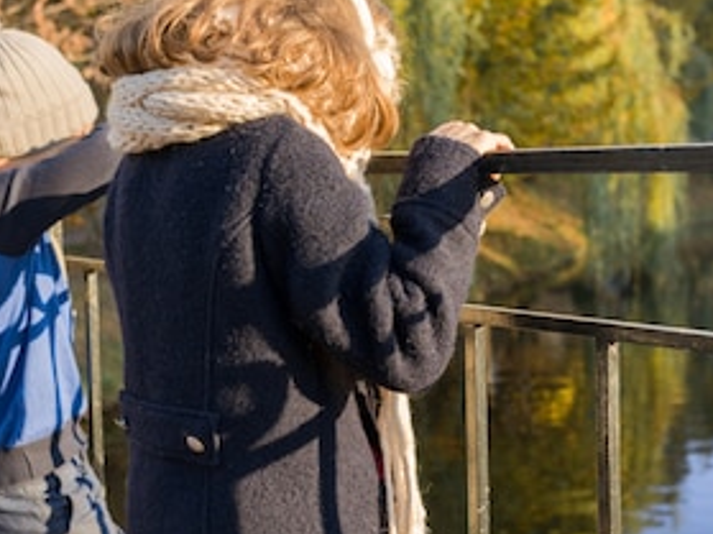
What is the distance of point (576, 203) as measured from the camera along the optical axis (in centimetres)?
1696

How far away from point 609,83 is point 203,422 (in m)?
15.0

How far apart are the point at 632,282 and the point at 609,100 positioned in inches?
92.9

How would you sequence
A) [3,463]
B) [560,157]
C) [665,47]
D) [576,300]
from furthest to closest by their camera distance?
[665,47] → [576,300] → [3,463] → [560,157]

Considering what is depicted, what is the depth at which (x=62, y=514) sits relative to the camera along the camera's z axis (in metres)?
2.52

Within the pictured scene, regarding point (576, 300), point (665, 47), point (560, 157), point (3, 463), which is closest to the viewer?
point (560, 157)

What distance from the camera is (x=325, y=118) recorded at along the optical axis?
5.10ft

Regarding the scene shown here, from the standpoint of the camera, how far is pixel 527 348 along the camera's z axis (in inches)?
601

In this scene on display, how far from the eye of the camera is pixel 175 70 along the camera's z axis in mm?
1543

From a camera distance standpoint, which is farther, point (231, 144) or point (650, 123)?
point (650, 123)

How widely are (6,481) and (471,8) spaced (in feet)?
43.2

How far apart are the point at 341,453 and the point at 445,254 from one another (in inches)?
11.8

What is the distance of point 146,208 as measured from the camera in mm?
1605

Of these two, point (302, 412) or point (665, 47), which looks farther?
point (665, 47)

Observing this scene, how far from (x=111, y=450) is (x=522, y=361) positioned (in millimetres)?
6865

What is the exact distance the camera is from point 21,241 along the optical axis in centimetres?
237

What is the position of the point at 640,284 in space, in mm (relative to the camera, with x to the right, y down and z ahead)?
(3581, 225, 16899)

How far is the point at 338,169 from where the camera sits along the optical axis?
1.48m

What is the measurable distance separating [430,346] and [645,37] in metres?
15.9

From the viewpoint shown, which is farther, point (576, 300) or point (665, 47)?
point (665, 47)

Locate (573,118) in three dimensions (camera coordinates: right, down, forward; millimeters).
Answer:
(2545, -1735, 15758)

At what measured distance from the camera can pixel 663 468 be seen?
10010 millimetres

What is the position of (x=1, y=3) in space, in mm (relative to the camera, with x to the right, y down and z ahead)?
(-2475, -1835, 9583)
